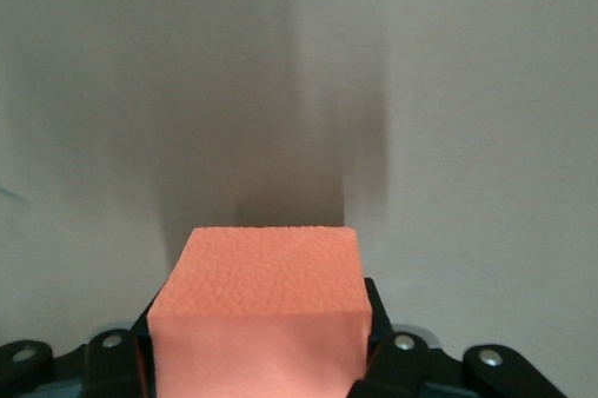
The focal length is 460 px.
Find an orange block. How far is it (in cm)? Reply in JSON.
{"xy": [260, 317], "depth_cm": 11.3}
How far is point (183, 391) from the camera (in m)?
0.116
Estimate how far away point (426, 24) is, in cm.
17.1
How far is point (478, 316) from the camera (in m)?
0.189
